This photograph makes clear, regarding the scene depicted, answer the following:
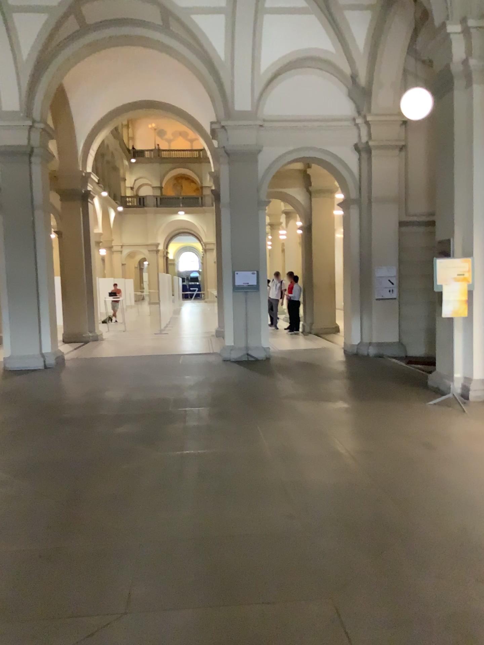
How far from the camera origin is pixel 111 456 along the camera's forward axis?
4879 mm

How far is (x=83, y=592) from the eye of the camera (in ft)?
9.13

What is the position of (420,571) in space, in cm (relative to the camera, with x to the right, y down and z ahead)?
(97, 139, 288)

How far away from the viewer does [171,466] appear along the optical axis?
15.2 ft

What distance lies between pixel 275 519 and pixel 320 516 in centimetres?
31

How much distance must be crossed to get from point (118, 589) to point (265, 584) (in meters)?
0.77

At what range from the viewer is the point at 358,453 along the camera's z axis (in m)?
4.81

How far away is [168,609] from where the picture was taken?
261 cm

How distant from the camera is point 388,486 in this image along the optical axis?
4047 mm

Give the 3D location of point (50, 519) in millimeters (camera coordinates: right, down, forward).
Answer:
(-1302, 1393, 3652)

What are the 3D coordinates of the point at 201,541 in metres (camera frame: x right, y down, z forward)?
(-0.24, 1.39, 3.28)

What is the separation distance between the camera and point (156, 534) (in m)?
3.39

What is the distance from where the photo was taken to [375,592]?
8.90 feet

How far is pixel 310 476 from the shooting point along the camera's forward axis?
4.32 m
